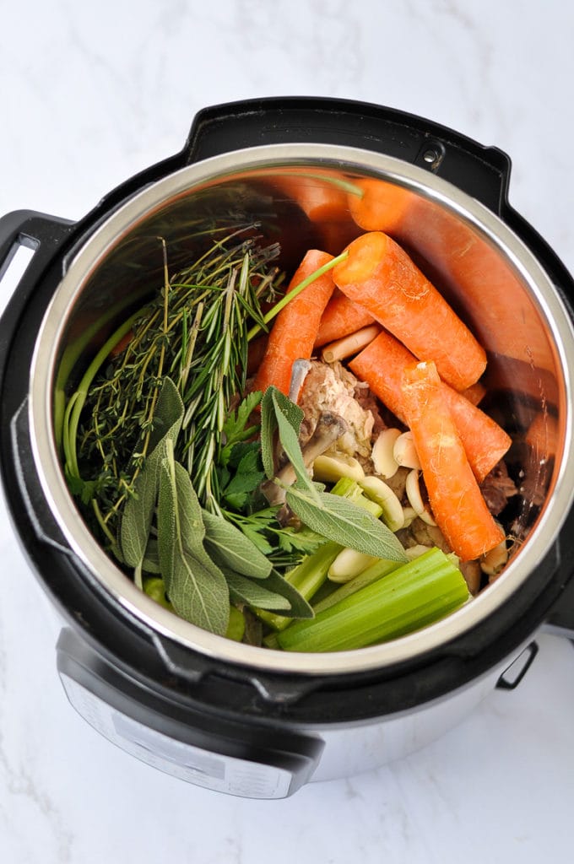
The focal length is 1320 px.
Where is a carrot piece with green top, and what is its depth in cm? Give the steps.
Position in the image: (446, 466)
Edges: (413, 367), (478, 557)
Span in pixels = sqrt((478 - 413)^2 + (557 - 367)^2) = 201 px
Actual span: about 8.9 cm
Distance from the camera = focal length * actual span / span in pixels = 1320 * 8.9 / 201 = 58.4 cm
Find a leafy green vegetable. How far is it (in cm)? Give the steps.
Position in the image: (148, 481)
Edges: (137, 583), (173, 383)
Span in pixels = sqrt((173 - 137)^2 + (583 - 383)^2) = 203 px
Actual span: about 8.0 cm
Distance from the camera = focal length * actual span / span in pixels = 1320 * 8.0 / 203 = 52.0 cm
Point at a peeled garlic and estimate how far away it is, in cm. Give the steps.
Position in the image: (417, 498)
Edges: (408, 472), (428, 525)
Span in pixels = sqrt((428 - 408)^2 + (525 - 472)^2) = 57 px
Actual span: about 2.5 cm
Distance from the camera = focal length * actual span / span in pixels = 1320 * 2.5 / 57 = 57.9 cm
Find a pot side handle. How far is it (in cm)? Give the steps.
Position in the image: (354, 133)
Edges: (198, 112), (509, 164)
Span in pixels = sqrt((509 - 198)^2 + (164 - 112)^2) = 315 px
Actual span: about 13.3 cm
Distance from the camera = focal length * actual span / span in pixels = 1320 * 13.3 / 315 = 55.7 cm
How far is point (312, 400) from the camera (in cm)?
59.1
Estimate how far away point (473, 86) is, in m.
0.717
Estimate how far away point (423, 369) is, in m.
0.592
